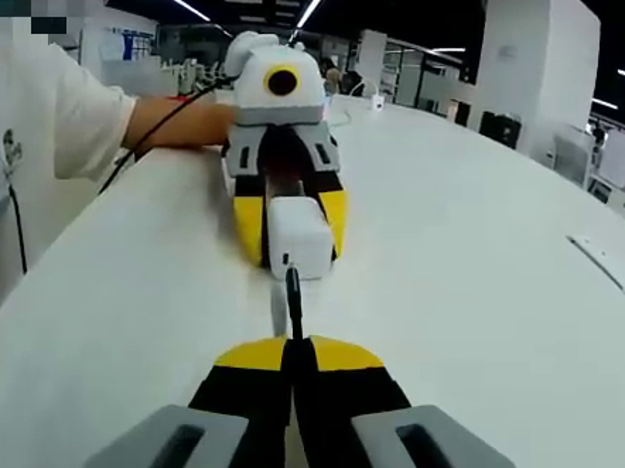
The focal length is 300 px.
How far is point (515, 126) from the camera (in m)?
2.164
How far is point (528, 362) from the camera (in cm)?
12.5
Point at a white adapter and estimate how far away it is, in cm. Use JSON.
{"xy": [297, 239], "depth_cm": 17.2}
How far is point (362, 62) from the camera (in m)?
5.629
